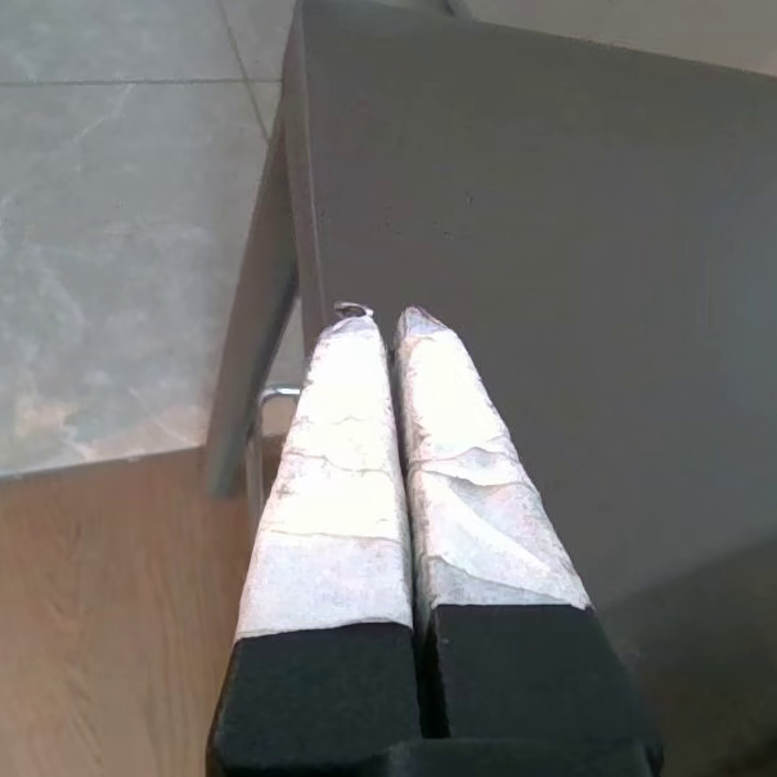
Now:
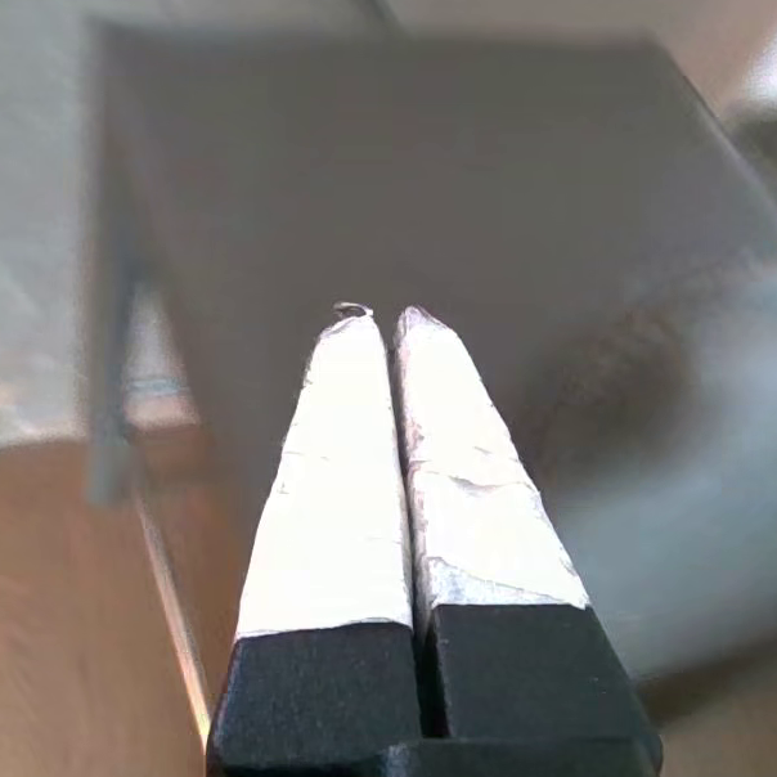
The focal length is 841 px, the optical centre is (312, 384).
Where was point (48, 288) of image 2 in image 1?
[101, 297]
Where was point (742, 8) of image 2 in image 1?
out of view
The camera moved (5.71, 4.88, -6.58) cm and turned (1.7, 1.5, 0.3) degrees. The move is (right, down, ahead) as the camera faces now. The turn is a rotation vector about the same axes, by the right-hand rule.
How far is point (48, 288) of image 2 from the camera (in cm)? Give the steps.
Same point in image 1: (101, 297)
Lens distortion: small
Corrected for the turn = (101, 297) rotated by (-1.7, -1.5, -0.3) degrees = (78, 323)
Disparity in y = 323 - 288 = 35 px
Pixels from centre = 323 - 384 = -61 px
Depth = (focal length × move down - pixels from centre × move ahead) / disparity = (841 × 4.88 - (-61) × (-6.58)) / 35 = (4104.08 - 401.38) / 35 = 3702.7 / 35 = 105.8 cm
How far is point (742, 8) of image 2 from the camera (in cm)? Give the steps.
Same point in image 1: out of view, so can't triangulate
Depth ≈ 77.9 cm
